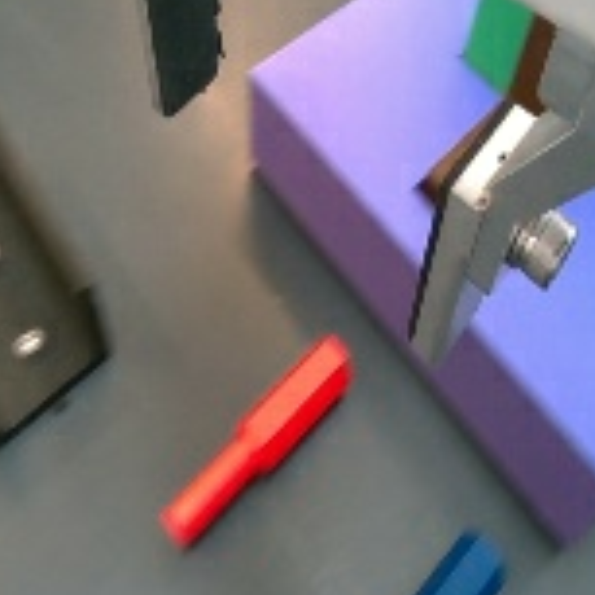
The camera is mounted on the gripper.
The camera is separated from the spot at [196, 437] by 29.1 centimeters.
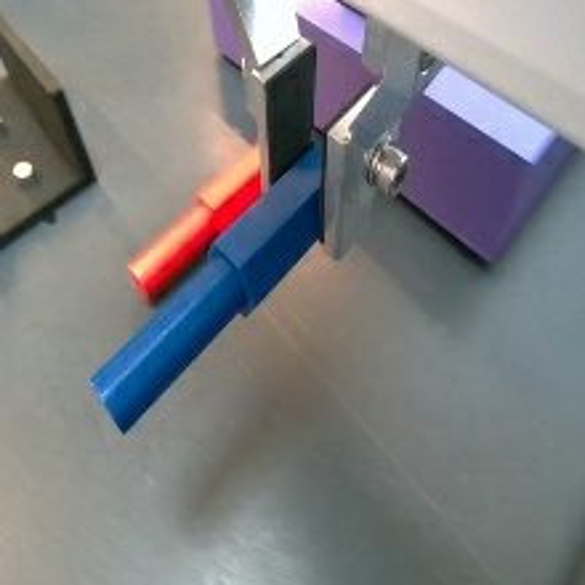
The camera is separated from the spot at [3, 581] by 15.2 centimeters.
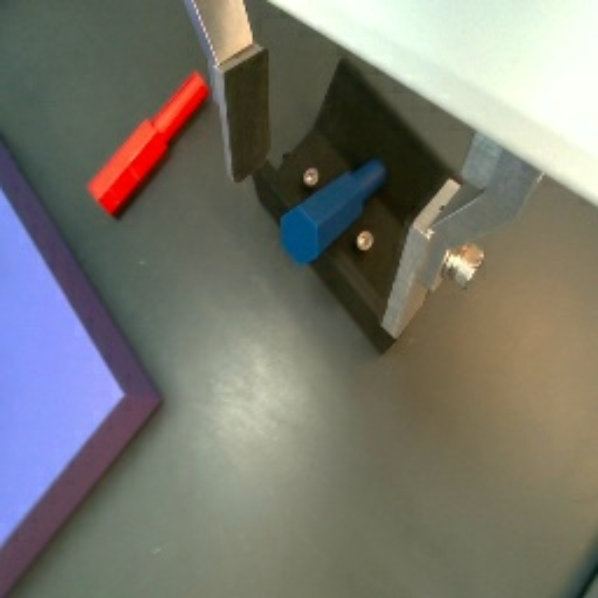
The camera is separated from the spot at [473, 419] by 22.9 centimeters.
